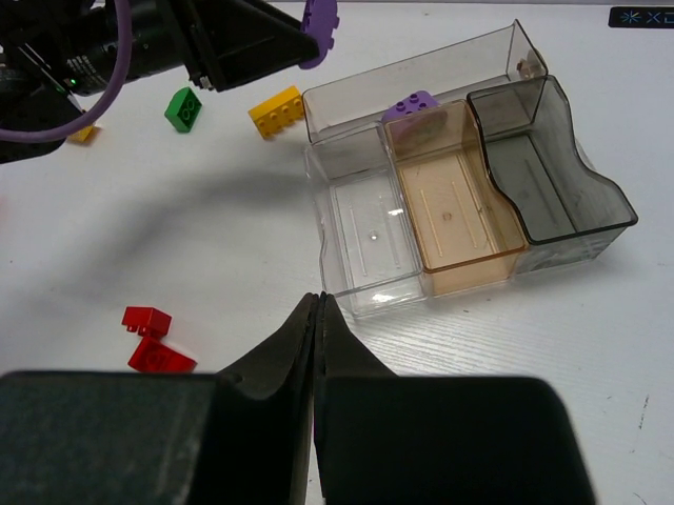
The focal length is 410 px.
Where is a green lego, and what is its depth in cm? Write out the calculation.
Pixel: (183, 109)
Edge pixels: (175, 127), (192, 92)
Span in the image = sqrt((192 - 175)^2 + (127 - 92)^2) = 39 px
Physical span: about 5.3 cm
Depth = focal length * physical span / span in the image = 410 * 5.3 / 39 = 55.7 cm
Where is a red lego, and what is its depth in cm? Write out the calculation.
Pixel: (149, 321)
Edge pixels: (142, 336), (150, 307)
Span in the image = sqrt((150 - 142)^2 + (336 - 307)^2) = 30 px
Physical span: about 2.9 cm
Depth = focal length * physical span / span in the image = 410 * 2.9 / 30 = 39.6 cm
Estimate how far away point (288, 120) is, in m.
0.49
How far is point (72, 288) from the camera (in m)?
0.47
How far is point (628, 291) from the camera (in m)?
0.33
